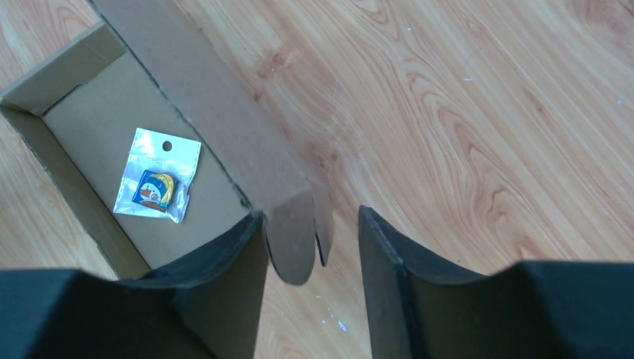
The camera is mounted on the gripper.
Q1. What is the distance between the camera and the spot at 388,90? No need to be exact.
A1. 10 inches

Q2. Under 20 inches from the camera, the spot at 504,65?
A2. yes

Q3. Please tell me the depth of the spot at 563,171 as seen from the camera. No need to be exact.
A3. 10 inches

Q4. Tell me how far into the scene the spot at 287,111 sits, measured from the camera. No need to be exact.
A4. 10 inches

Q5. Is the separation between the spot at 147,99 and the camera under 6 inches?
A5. no

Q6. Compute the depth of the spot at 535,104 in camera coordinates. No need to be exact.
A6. 10 inches

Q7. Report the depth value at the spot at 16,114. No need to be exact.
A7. 9 inches

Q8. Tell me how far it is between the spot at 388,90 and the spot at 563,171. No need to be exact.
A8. 6 inches

